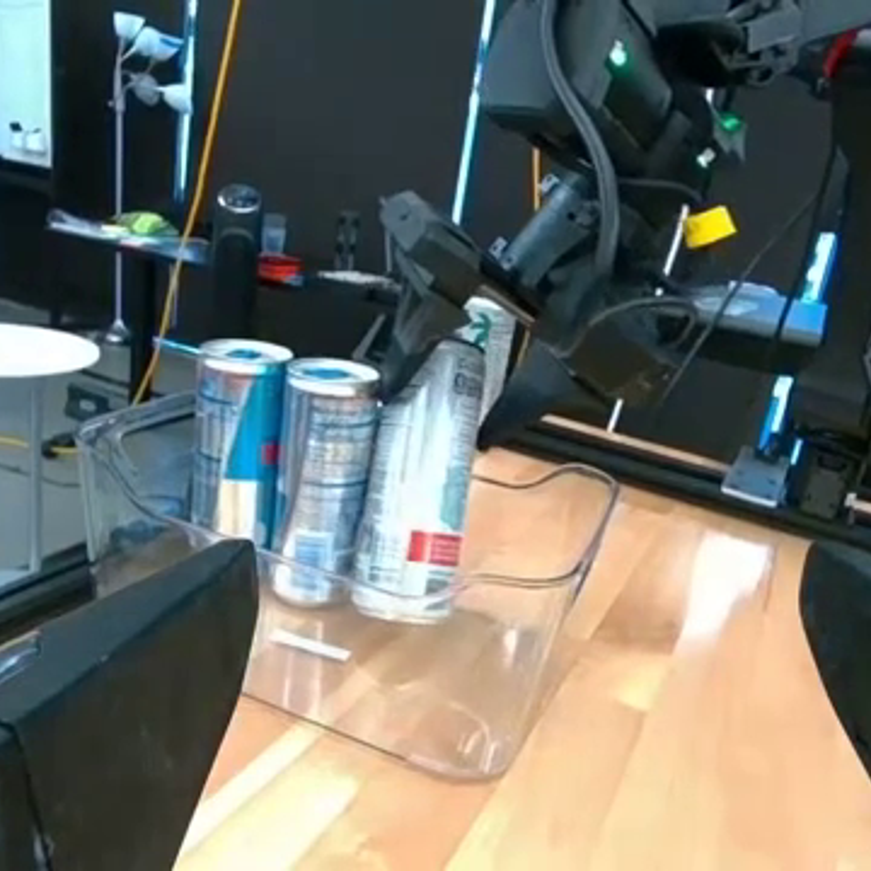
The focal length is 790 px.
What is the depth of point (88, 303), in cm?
366.3
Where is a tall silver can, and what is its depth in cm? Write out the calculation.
Position in the image: (427, 487)
Endpoints: (371, 467), (469, 484)
Size in the image = sqrt((469 - 371)**2 + (484 - 467)**2) = 99 px
True size ~ 5.0 cm
Distance from the camera = focal length * true size / size in the image = 790 * 5.0 / 99 = 39.9 cm
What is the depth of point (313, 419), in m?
0.386
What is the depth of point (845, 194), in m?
0.585
